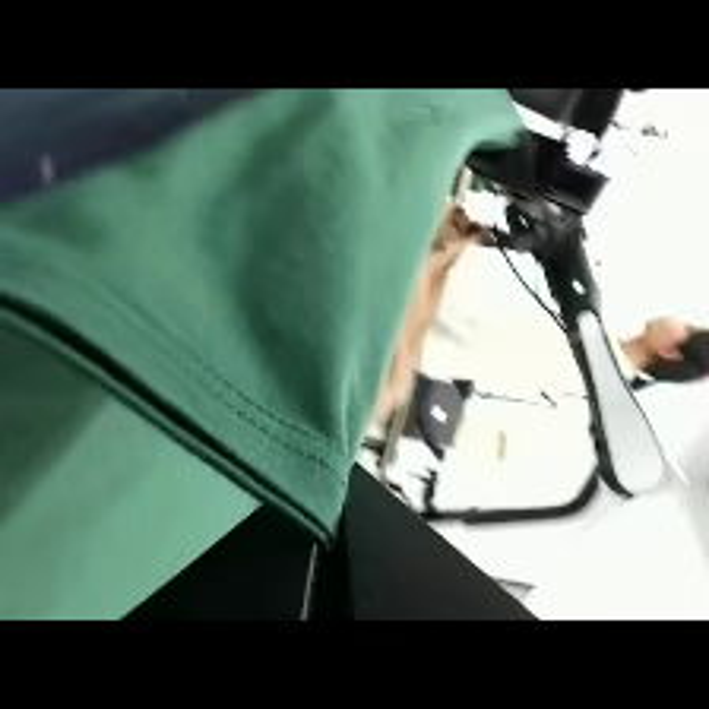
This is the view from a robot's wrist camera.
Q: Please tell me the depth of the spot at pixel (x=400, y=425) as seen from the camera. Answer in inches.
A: 140.4 in
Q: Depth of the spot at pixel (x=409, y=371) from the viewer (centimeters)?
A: 108.5 cm
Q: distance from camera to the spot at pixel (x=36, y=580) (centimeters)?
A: 13.0 cm
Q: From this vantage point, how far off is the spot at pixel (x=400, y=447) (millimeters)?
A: 3650 mm
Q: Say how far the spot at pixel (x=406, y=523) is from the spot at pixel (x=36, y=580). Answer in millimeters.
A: 65 mm
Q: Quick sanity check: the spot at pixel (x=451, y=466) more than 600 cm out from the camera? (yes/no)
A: no
